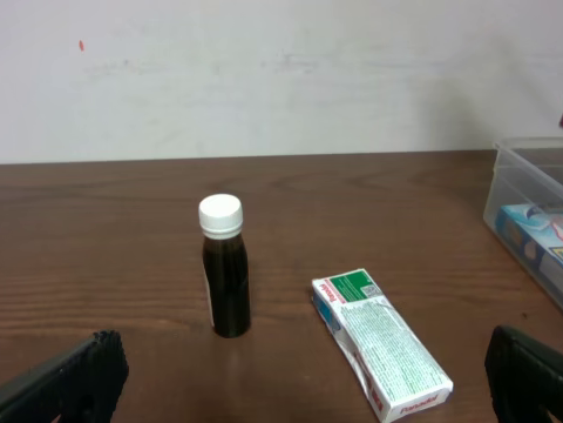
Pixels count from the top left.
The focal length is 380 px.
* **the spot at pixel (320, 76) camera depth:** 22.0 inches
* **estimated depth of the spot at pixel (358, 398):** 10.3 inches
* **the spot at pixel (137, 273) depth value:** 14.9 inches
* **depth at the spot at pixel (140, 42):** 20.5 inches
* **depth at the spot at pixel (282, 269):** 14.9 inches
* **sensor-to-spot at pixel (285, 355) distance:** 11.5 inches
